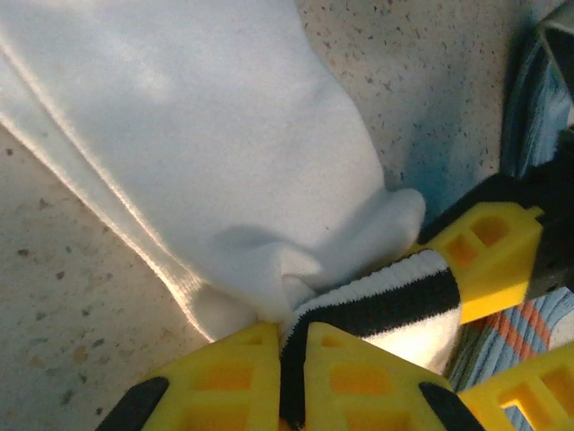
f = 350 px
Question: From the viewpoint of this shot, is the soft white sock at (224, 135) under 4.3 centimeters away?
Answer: No.

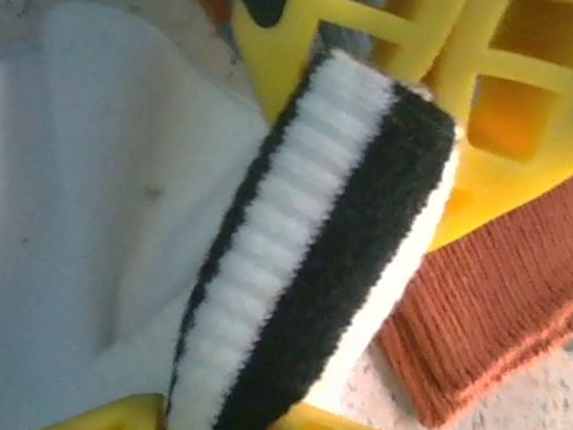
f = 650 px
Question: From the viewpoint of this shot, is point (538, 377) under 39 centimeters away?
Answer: Yes.

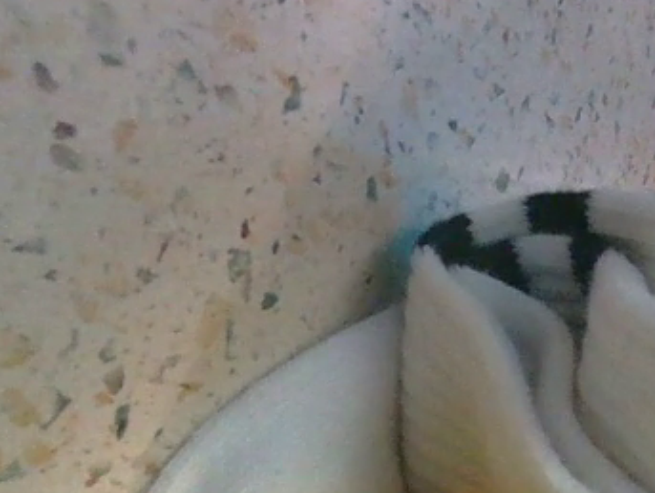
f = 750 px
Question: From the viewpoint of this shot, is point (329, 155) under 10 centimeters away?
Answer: Yes.

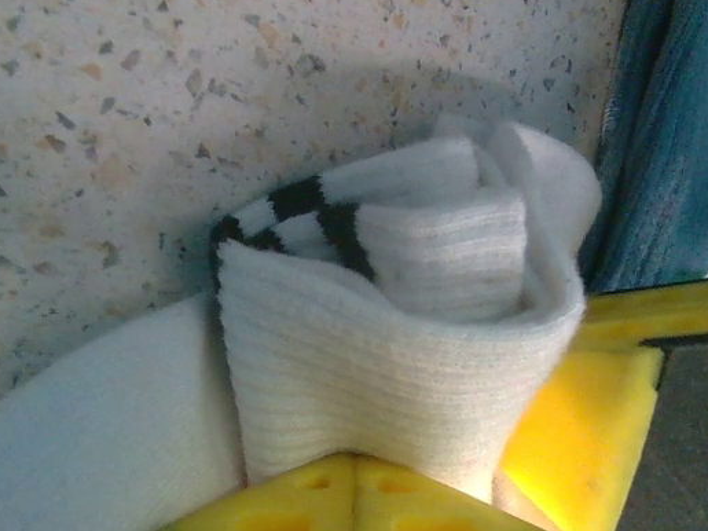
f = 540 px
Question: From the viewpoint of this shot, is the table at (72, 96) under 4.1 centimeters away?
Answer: No.

